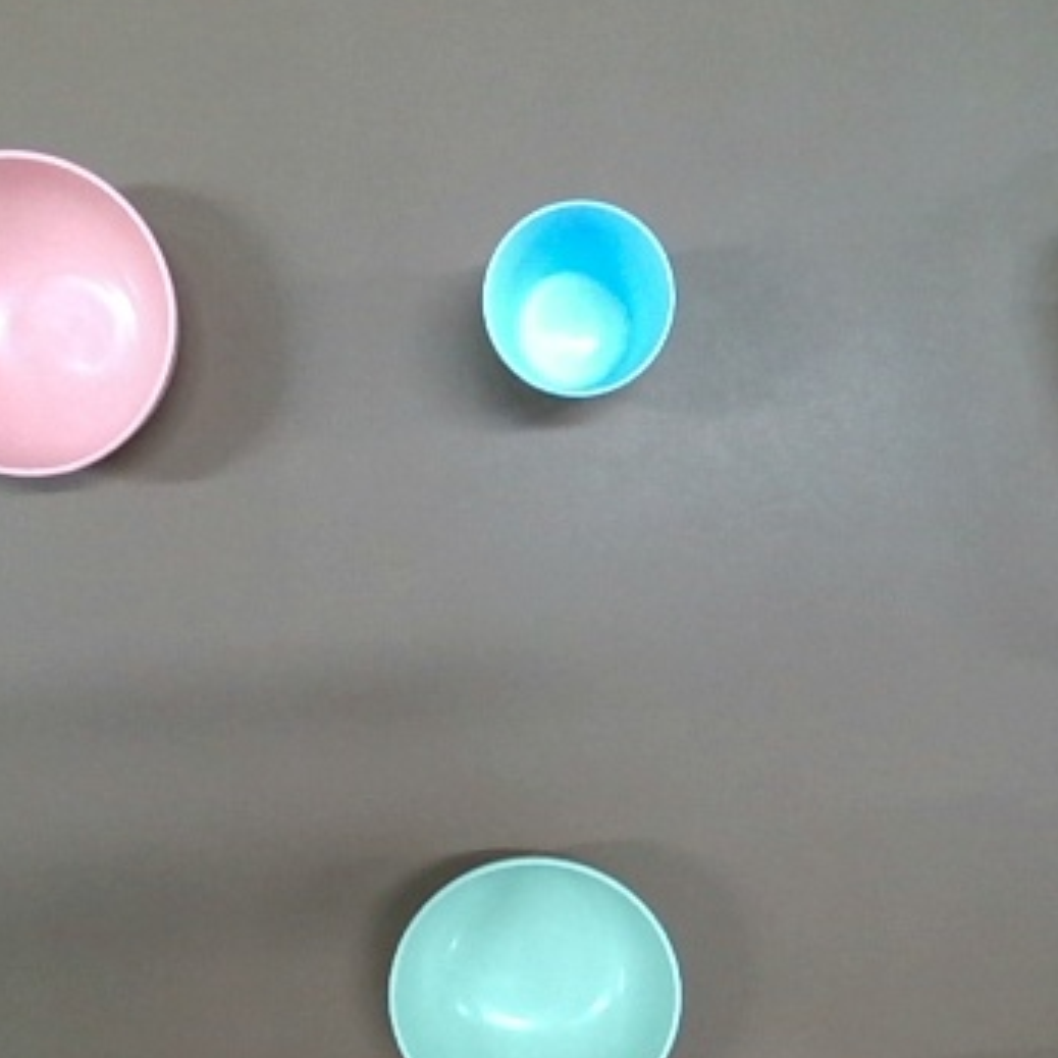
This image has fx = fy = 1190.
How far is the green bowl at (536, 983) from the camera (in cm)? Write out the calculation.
True span ≈ 13.9 cm
Edges: (389, 995), (680, 995)
Span in pixels = 680 - 389 = 291 px
Depth = focal length × true span / span in pixels = 1190 × 13.9 / 291 = 56.8 cm
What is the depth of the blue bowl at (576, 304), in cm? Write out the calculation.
True span ≈ 8.0 cm
Edges: (512, 230), (646, 364)
Span in pixels = √((646 - 512)² + (364 - 230)²) = 190 px
Depth = focal length × true span / span in pixels = 1190 × 8.0 / 190 = 50.1 cm
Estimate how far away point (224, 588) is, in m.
0.57
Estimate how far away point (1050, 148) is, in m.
0.53
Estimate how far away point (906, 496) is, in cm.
55.7
